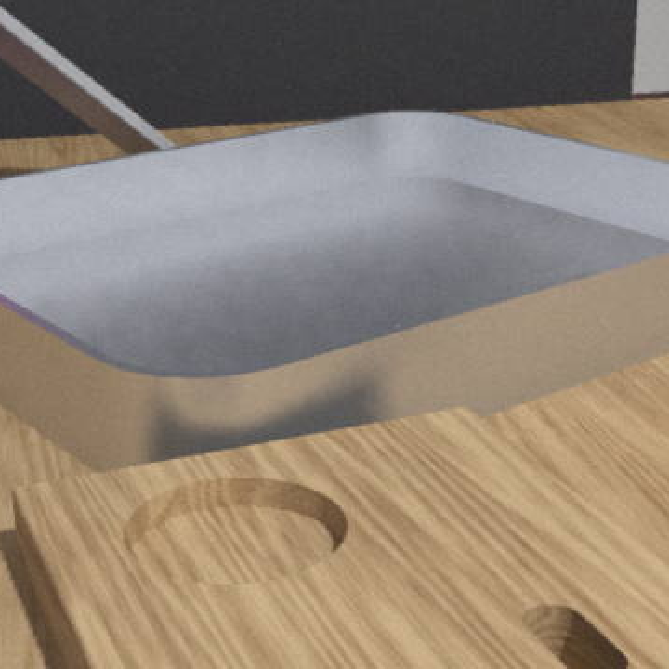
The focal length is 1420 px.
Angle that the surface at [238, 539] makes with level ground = 0 deg
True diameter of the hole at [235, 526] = 4 cm
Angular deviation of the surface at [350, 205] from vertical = 90 deg
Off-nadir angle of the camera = 69 deg
